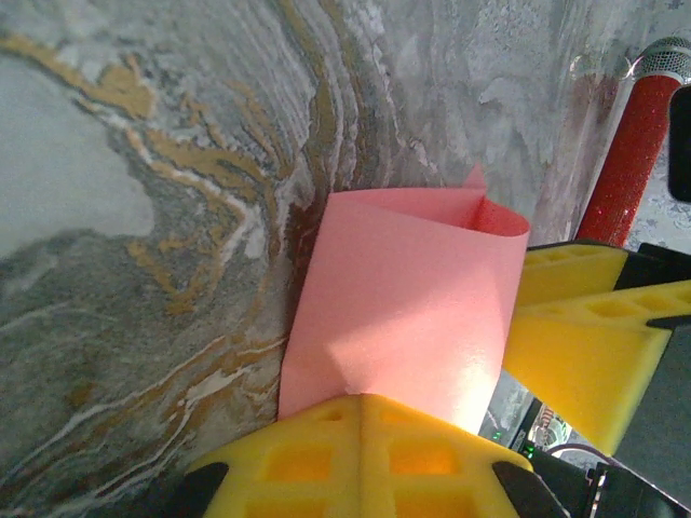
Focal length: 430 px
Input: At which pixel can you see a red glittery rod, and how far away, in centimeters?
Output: x=627, y=150, 37 cm
